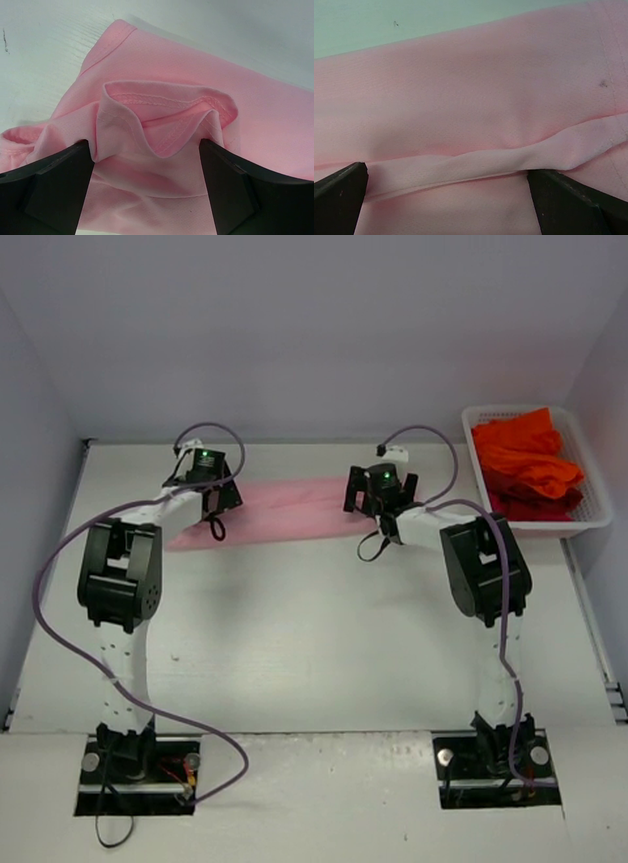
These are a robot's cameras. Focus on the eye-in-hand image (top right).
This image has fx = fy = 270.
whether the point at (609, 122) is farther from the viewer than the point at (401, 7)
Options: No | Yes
No
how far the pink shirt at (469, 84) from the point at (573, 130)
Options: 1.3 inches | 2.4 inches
2.4 inches
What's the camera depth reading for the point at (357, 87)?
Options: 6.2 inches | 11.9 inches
6.2 inches
